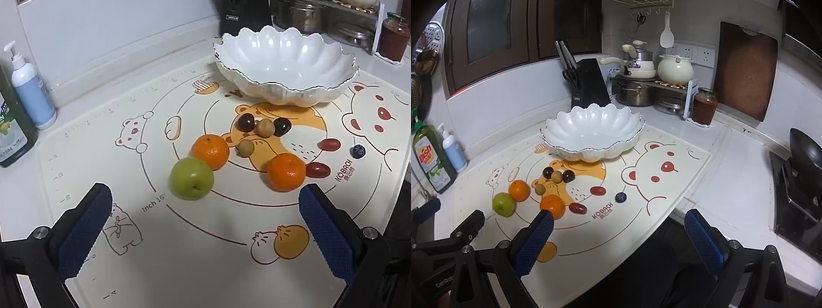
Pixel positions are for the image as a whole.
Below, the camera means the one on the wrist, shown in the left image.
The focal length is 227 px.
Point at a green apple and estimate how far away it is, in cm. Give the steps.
Position in the image: (191, 178)
Edges: (170, 172), (212, 186)
Size in the image = √((212 - 170)² + (186 - 172)²) = 44 px
Actual size ≈ 4.8 cm
Distance from the camera = focal length · actual size / size in the image = 227 · 4.8 / 44 = 24.8 cm
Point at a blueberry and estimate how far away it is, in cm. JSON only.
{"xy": [358, 152], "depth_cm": 26.5}
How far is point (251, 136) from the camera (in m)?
0.325
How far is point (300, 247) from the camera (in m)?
0.193
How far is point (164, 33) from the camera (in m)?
0.559
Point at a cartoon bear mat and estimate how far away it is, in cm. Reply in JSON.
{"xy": [208, 257], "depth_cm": 19.8}
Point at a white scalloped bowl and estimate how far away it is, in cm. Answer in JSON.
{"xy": [286, 71], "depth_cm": 45.7}
